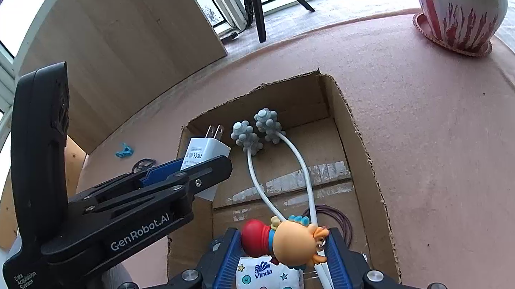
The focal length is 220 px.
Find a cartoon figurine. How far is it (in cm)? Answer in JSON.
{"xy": [293, 241], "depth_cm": 10.9}
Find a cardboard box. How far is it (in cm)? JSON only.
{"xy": [313, 111], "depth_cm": 23.2}
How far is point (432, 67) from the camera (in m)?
0.225
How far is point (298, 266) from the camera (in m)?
0.116
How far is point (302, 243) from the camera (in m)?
0.109
